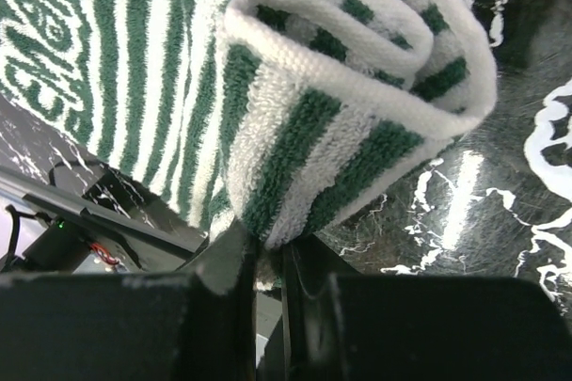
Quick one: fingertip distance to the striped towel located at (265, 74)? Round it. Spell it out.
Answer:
eight centimetres
